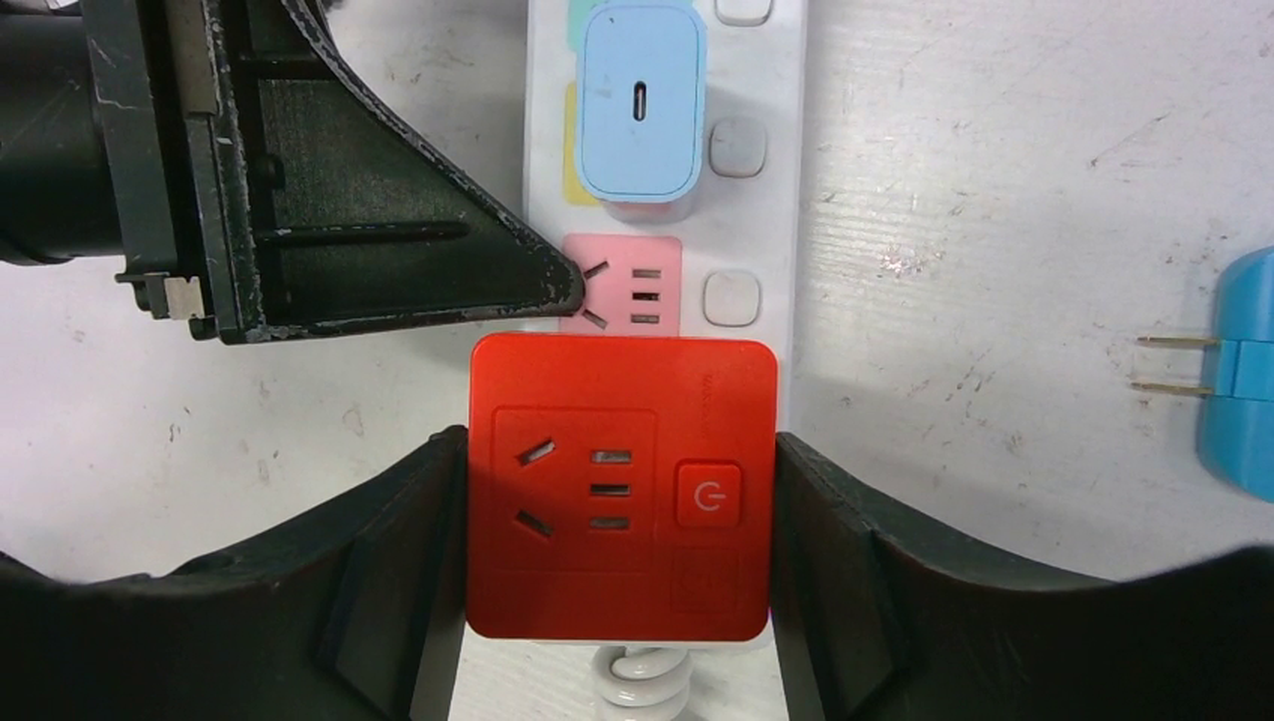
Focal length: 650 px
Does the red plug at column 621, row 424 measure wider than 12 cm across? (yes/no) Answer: no
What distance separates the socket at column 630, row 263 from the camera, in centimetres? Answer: 19.2 cm
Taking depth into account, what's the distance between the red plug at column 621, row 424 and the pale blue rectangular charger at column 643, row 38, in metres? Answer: 0.087 m
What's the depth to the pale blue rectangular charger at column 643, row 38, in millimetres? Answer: 146 mm
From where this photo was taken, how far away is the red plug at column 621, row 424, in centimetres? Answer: 12.3 cm
